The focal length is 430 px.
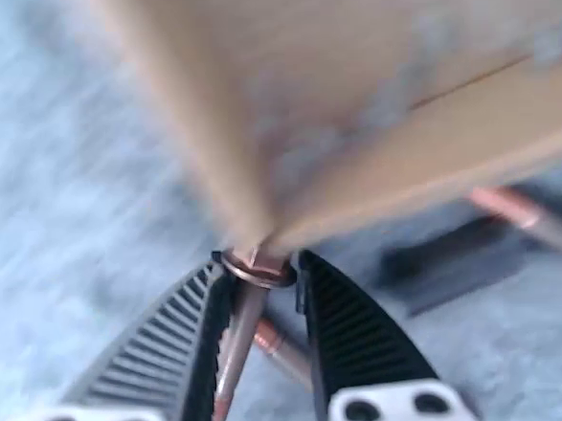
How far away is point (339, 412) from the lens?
0.235 ft

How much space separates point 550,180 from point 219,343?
0.091 m

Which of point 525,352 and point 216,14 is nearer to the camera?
point 216,14

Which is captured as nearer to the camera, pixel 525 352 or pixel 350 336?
pixel 350 336

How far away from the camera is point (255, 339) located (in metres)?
0.130

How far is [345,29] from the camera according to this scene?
9.4 centimetres

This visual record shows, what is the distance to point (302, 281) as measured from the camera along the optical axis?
11.3 centimetres

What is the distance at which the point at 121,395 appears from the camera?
7.9 centimetres

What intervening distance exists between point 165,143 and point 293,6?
0.145 ft

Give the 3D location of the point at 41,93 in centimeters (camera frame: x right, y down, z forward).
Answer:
(-5.6, -2.8, 10.3)

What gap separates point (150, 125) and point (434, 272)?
0.084 metres

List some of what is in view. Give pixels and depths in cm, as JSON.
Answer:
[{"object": "cardboard box", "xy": [385, 130], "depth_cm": 9.9}, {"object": "copper bolt", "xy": [233, 340], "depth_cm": 12.1}]

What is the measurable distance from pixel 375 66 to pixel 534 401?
0.122 meters

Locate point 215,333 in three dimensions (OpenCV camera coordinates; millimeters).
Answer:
(-15, 28, 99)

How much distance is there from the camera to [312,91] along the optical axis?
0.100 meters

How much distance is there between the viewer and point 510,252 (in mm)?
114

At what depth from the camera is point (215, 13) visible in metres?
0.094
